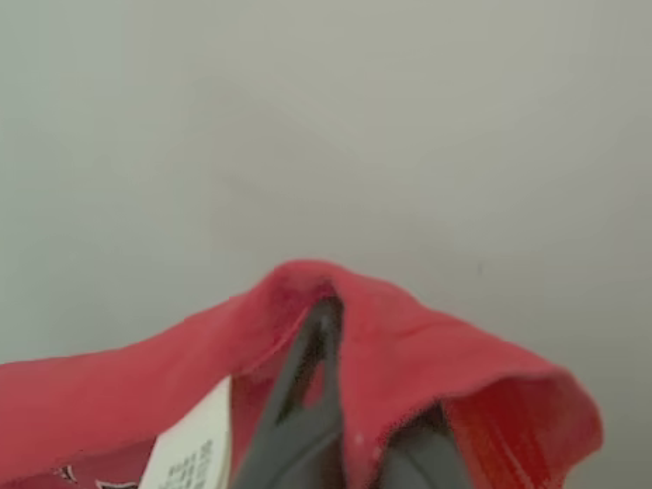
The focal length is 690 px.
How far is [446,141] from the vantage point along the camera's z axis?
0.41 m

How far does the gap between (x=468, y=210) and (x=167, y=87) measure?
215mm

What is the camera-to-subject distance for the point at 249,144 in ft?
1.54

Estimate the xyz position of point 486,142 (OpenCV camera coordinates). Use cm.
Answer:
(9.5, -6.0, 40.4)

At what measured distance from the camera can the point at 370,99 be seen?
416 mm

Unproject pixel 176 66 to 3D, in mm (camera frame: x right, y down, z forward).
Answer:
(-97, -116, 455)

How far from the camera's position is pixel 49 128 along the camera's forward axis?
1.734 feet

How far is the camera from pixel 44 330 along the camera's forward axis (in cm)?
68.7

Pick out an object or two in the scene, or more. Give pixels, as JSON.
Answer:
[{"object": "garment", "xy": [28, 413]}]

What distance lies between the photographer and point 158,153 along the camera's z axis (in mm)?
504

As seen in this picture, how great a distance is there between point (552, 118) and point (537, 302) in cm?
14.0

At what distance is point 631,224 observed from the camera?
403 millimetres

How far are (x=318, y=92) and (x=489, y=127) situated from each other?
0.11 m

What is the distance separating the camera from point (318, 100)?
16.91 inches

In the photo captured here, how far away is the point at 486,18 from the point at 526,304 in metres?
0.20
